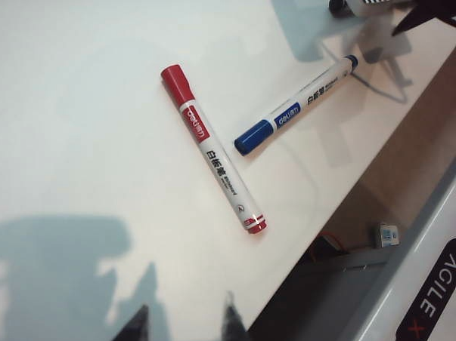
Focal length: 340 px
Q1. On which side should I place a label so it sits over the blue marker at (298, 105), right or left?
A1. right

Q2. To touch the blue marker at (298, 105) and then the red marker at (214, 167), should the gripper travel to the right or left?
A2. left

